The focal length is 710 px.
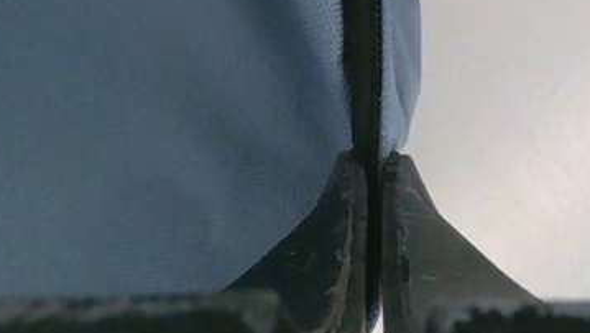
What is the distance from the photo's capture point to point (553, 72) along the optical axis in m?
0.30

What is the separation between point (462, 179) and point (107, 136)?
0.483ft

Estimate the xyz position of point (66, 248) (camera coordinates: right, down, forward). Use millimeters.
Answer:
(-79, 28, 267)

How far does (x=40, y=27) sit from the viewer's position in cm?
25.1

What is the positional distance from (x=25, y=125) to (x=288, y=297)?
204 millimetres

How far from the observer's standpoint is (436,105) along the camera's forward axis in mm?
299

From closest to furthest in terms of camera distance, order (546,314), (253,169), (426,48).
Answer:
(546,314) < (253,169) < (426,48)

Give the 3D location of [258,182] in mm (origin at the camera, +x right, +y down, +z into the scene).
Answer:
(-11, 5, 238)

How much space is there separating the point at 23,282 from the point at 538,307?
0.857 feet

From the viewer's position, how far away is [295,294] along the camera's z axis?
8.1 centimetres

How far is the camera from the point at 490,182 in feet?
1.00

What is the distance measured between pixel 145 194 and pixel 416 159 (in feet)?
0.38

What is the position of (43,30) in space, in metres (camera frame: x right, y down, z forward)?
(-0.085, -0.048, 0.251)

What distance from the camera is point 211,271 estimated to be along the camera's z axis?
25.3 centimetres

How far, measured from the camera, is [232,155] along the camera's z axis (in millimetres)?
243

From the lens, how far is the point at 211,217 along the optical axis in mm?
251

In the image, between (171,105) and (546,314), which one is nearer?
(546,314)

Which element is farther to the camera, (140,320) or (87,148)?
(87,148)

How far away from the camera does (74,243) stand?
0.874ft

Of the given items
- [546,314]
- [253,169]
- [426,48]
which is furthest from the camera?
[426,48]

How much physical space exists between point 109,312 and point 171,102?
0.709 feet

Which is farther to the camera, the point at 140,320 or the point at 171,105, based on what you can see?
the point at 171,105
